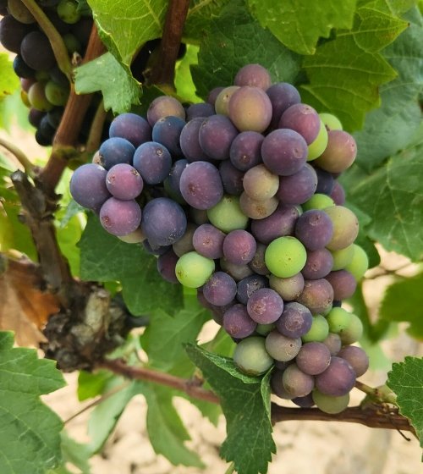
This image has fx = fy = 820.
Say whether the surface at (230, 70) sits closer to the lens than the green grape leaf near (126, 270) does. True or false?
true
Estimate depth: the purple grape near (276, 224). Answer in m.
~0.247 m
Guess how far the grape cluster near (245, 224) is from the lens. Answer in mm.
~251 mm
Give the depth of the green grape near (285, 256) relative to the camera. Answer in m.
~0.241 m
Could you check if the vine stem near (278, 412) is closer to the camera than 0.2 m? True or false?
false
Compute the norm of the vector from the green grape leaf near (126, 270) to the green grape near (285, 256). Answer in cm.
~9.6 cm
